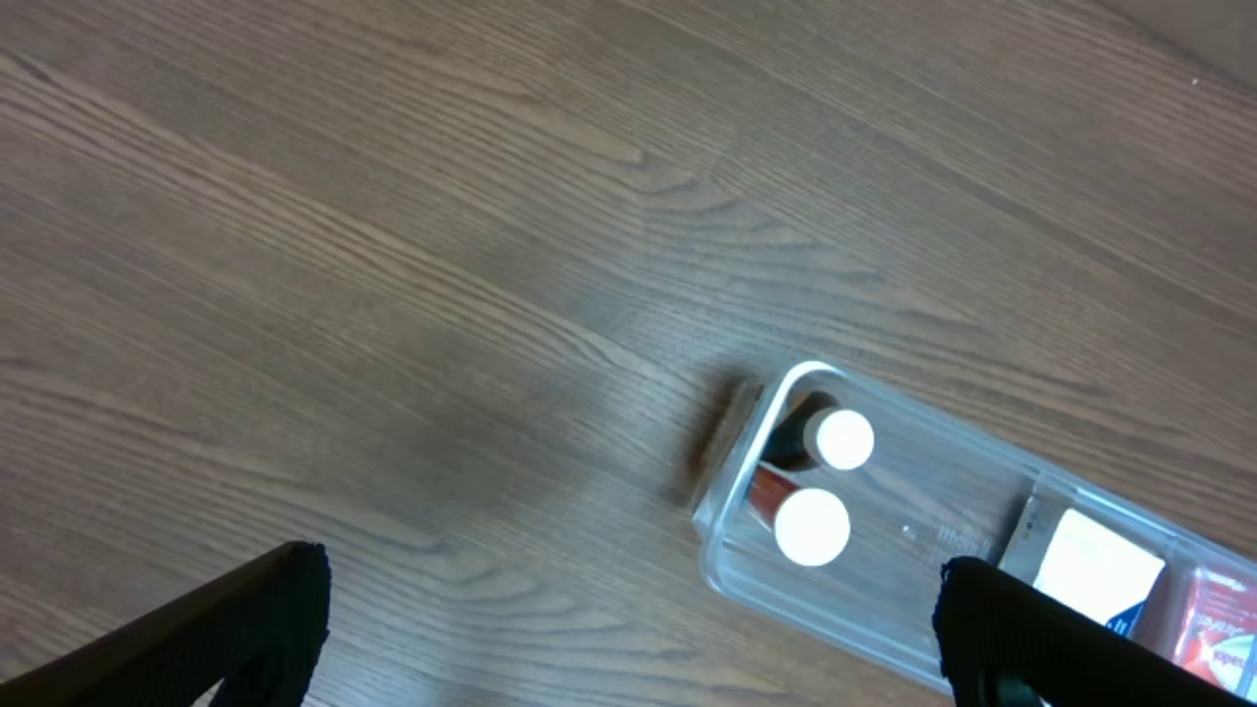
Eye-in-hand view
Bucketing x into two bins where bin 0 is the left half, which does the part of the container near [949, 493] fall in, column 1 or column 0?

column 1

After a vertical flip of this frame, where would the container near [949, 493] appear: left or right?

right

